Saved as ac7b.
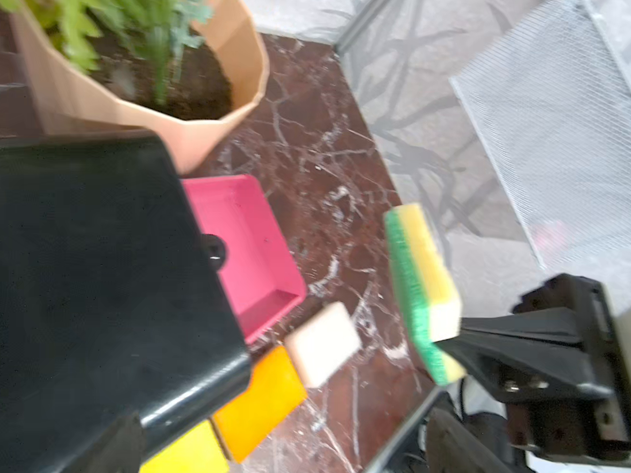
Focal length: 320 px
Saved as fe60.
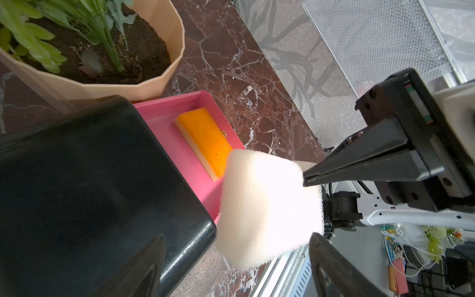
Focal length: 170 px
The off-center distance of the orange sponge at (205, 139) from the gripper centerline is 5.2 cm to the left.
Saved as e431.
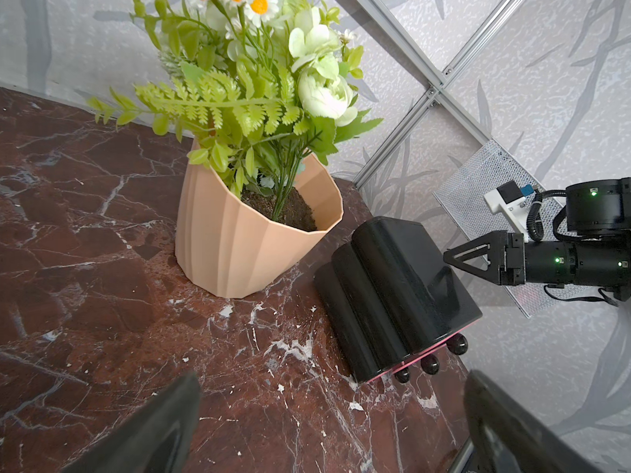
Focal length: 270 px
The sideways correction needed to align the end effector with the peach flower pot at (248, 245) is 8.8 cm to the left.
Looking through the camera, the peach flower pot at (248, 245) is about 28.7 cm away.
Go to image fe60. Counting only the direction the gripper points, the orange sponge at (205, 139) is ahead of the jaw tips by 19.6 cm.
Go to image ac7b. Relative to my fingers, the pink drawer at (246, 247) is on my left.
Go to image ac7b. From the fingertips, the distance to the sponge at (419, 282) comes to 11.1 cm.
